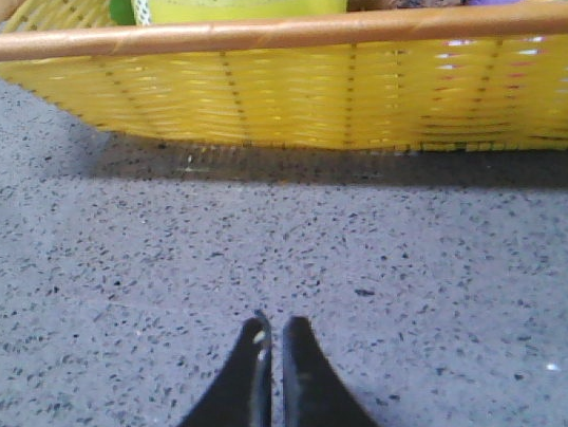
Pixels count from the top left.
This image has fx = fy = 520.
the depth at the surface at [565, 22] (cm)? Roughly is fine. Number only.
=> 15
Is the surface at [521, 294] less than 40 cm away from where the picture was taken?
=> yes
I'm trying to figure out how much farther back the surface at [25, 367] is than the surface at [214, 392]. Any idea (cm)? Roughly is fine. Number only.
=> 7
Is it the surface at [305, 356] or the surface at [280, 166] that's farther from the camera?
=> surface at [280, 166]
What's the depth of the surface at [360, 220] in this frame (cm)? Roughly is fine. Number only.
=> 20
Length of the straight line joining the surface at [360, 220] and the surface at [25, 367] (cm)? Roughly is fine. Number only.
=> 12
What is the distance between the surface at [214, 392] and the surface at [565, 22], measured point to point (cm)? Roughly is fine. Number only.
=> 14
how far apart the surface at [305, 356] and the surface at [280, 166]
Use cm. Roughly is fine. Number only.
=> 14
